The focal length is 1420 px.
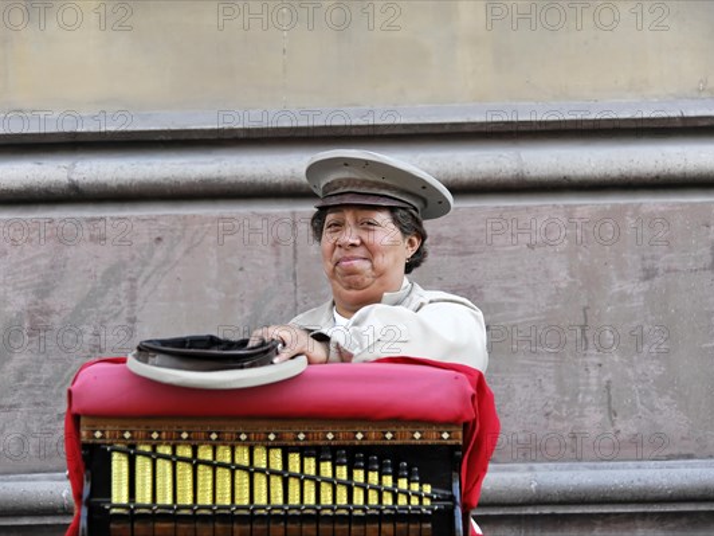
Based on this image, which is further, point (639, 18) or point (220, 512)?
point (639, 18)

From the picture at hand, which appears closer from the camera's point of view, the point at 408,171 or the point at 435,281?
the point at 408,171

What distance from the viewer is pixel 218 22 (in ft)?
18.7

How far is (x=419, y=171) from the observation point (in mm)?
4099

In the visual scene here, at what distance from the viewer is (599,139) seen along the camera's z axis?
224 inches

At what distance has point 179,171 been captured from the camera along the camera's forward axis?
558 cm

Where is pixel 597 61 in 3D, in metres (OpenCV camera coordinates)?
(0.97, -0.83, 5.72)

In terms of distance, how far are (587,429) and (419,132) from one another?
1336mm

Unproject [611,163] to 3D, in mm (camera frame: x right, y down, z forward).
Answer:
(1003, -413, 5611)

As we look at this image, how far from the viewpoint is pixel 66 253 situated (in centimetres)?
556

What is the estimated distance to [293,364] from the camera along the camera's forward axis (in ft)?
11.2

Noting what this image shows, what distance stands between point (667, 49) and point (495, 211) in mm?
972

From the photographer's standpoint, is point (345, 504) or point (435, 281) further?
point (435, 281)

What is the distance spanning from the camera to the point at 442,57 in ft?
18.7

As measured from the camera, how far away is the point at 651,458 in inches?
218

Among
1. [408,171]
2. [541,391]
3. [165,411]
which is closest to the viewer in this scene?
[165,411]

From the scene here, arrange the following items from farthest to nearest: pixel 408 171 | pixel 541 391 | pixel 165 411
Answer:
pixel 541 391 > pixel 408 171 > pixel 165 411

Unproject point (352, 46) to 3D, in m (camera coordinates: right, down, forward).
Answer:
(-0.02, -0.89, 5.69)

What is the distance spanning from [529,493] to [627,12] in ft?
6.41

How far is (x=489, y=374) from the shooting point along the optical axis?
5542 millimetres

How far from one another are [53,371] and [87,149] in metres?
0.90

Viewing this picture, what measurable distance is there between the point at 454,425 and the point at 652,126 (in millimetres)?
2583

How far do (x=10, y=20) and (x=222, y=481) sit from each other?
9.71ft
